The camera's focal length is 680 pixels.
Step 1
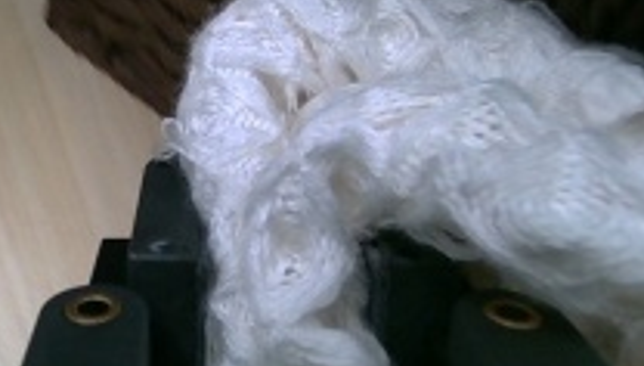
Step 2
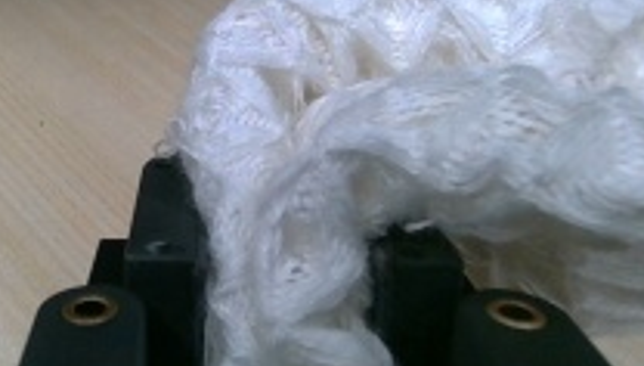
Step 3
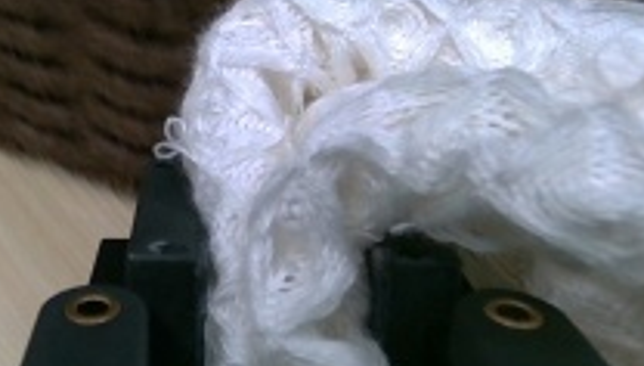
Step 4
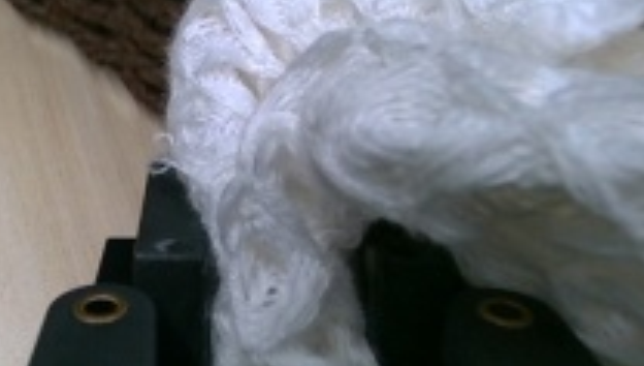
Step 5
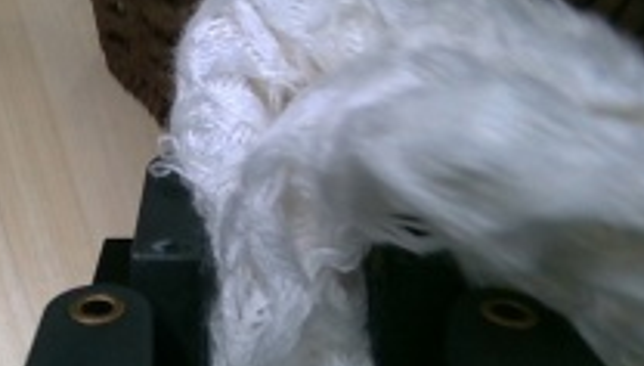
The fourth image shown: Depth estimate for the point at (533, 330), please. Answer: 7.1 cm.
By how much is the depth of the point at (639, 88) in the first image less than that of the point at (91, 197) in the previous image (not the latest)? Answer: 8.8 cm.
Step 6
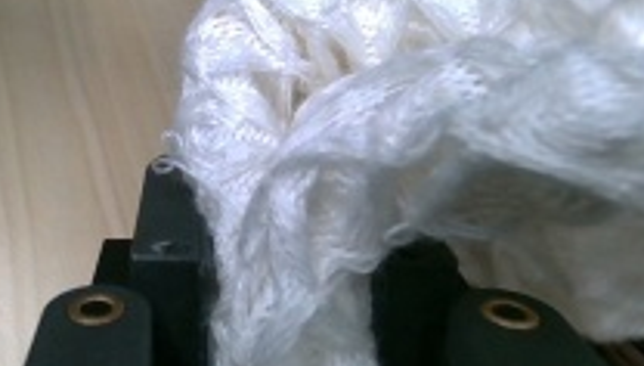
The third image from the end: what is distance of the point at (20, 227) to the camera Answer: 15.5 cm.
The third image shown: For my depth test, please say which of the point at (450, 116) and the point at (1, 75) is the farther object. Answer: The point at (1, 75).
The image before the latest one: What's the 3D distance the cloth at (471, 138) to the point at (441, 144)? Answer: 0.3 cm.
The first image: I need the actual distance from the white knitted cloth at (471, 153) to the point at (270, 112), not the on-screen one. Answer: 2.4 cm.
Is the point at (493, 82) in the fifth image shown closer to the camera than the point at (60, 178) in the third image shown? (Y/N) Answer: Y.
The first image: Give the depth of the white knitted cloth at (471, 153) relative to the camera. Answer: 7.4 cm.
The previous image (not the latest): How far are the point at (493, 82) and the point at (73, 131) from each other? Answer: 14.5 cm.
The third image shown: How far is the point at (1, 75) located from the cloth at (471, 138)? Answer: 12.3 cm.
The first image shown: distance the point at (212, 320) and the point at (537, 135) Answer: 4.1 cm.
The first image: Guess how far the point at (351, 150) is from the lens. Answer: 7.7 cm.
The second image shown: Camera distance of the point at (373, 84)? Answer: 8.7 cm.
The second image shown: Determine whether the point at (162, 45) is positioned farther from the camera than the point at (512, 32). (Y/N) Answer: Y.
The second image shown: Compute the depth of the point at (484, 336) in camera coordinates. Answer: 7.1 cm.
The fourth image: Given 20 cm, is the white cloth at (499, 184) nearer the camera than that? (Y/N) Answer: Y.
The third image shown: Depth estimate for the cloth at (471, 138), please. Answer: 7.1 cm.
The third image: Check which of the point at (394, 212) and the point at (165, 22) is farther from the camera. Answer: The point at (165, 22).
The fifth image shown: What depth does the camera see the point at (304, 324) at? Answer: 7.7 cm.
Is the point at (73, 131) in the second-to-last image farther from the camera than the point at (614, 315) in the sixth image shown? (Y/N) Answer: Y.
